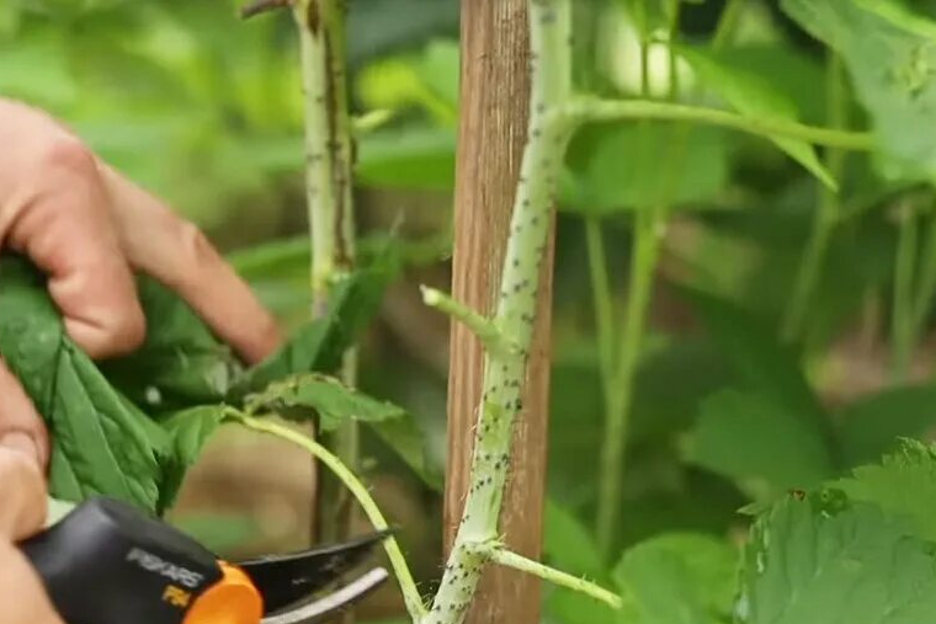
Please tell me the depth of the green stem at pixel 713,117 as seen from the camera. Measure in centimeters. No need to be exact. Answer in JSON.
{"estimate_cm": 55}
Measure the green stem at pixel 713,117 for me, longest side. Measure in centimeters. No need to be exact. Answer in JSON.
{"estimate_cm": 8}
